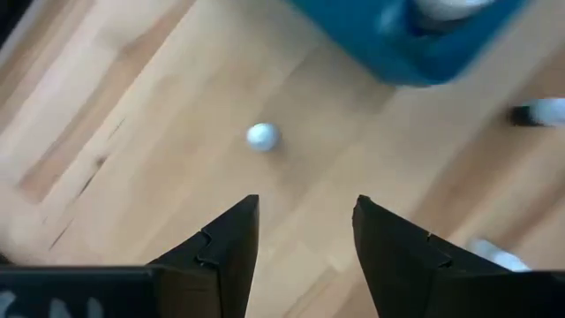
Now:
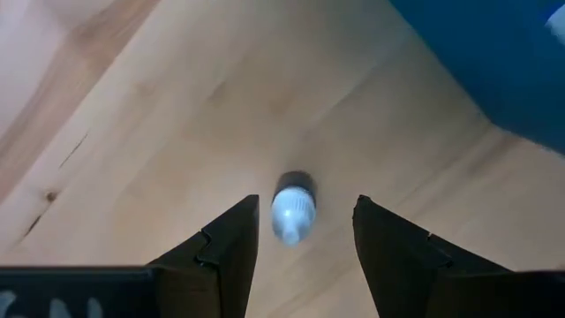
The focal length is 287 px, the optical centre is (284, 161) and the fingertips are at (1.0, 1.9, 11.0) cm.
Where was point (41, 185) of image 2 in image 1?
[94, 154]
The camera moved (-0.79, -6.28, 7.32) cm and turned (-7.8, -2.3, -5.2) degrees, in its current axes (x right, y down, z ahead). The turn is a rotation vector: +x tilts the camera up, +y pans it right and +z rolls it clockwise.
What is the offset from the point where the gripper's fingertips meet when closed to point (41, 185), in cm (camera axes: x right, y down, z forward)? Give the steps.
Match in image 1: (94, 154)
Lens distortion: small
Without the rotation = (94, 154) rotated by (7.8, 2.3, 5.2) degrees = (110, 99)
Disparity in y = 99 - 185 = -86 px
Pixels from centre = 99 - 161 = -62 px
Depth = (focal length * move down - pixels from centre * move ahead) / disparity = (287 * (-6.28) - (-62) * 7.32) / (-86) = (-1802.36 - (-453.84)) / (-86) = -1348.52 / (-86) = 15.7 cm
Right of the camera ~ -13.5 cm
Down from the camera ~ 1.3 cm
From the fingertips = (right, down, depth) - fingertips = (-13.5, 1.3, 15.7) - (1.0, 1.9, 11.0) = (-14.5, -0.6, 4.7) cm
Would closing now pinch that exact spot? no
